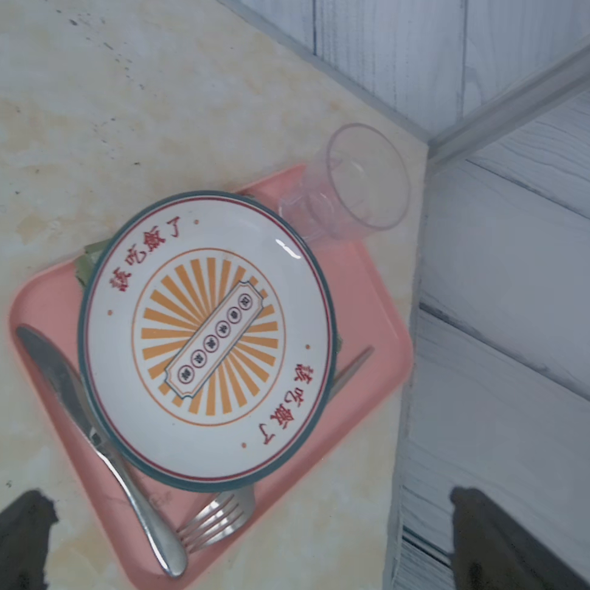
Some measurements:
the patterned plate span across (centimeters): 20
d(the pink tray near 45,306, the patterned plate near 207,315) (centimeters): 11
